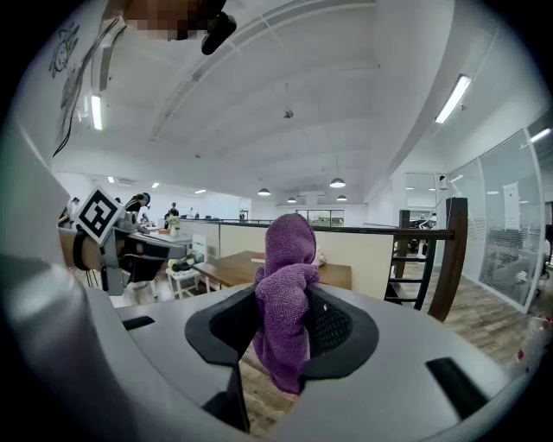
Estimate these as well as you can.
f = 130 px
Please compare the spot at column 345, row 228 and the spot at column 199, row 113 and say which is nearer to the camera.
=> the spot at column 345, row 228
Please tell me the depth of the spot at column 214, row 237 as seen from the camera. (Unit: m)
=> approximately 1.60 metres
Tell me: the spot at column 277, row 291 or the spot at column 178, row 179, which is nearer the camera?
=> the spot at column 277, row 291
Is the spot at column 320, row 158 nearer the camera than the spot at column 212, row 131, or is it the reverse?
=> the spot at column 212, row 131
